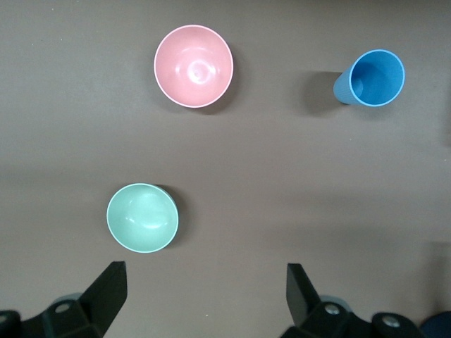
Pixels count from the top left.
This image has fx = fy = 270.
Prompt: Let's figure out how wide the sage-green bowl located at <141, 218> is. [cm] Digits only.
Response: 13.6

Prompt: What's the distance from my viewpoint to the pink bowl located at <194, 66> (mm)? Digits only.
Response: 503

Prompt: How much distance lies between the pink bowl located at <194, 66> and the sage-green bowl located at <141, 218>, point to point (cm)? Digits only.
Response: 31.7

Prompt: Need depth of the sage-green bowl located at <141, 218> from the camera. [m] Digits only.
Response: 0.556

